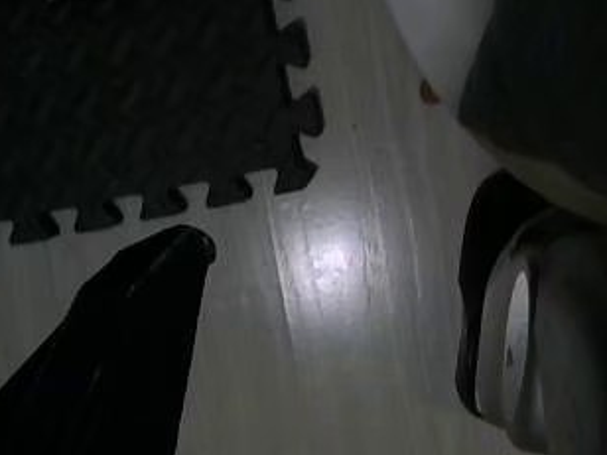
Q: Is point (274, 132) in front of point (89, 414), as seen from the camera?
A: no
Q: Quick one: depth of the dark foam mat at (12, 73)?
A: 0.629 metres
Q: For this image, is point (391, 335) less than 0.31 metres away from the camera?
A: no
